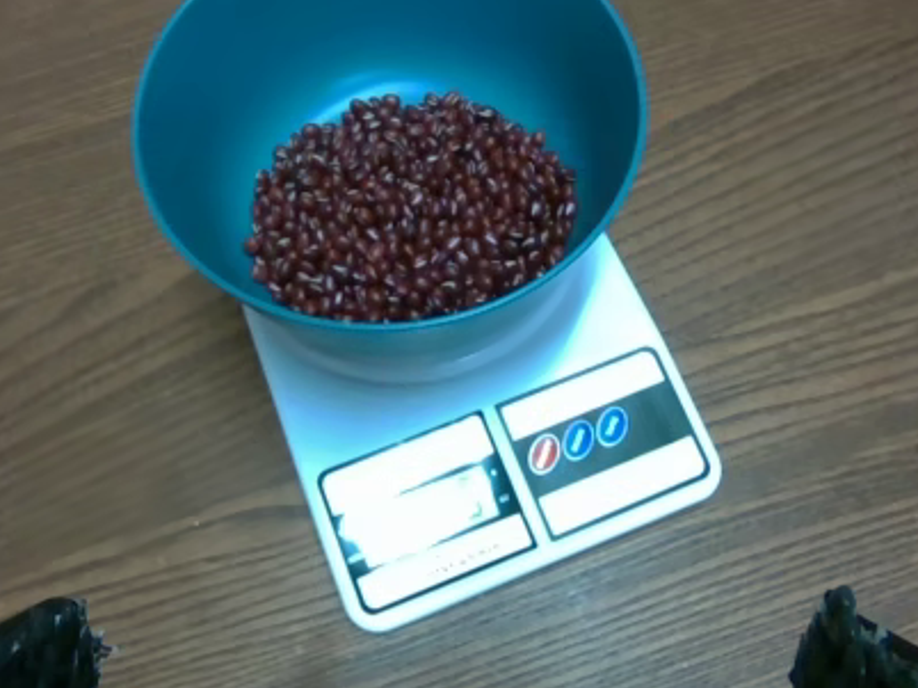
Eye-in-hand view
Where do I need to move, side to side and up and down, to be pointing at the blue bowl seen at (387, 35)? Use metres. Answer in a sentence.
The offset is 0.029 metres to the left and 0.066 metres up.
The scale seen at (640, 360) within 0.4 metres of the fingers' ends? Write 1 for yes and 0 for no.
1
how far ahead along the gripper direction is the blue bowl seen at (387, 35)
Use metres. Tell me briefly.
0.265 metres ahead.
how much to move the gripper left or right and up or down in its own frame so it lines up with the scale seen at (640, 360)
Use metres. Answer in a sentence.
To line the gripper up with the scale seen at (640, 360) in its own frame, it should move 0.072 metres to the right and 0.049 metres down.
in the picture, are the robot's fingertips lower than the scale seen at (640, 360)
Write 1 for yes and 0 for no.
1.
